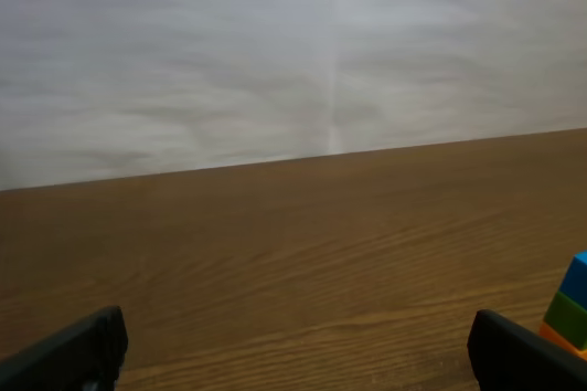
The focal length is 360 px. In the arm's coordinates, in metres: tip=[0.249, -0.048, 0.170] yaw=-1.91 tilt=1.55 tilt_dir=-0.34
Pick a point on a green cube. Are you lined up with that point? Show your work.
Green cube: pixel (586, 320)
Spot straight below the gripper: below the picture
Gap right in the picture ≈ 0.192 m
Gap up in the picture ≈ 0.118 m
Picture right, in the arm's axes = (cos(yaw), sin(yaw)) = (cos(-1.91), sin(-1.91)) = (-0.333, -0.943)
Picture up, in the arm's axes = (-sin(yaw), cos(yaw)) = (0.943, -0.333)
Move = gap right · picture right + gap up · picture up = 0.192 · (-0.333, -0.943) + 0.118 · (0.943, -0.333) = (0.047, -0.220) m
Target = tip + move = (0.249, -0.048) + (0.047, -0.220) = (0.296, -0.268) m
Distance to move = √(0.047² + (-0.220)²) = 0.225 m
Lined up (within 0.02 m)? 0.225 ≥ 0.02, so no
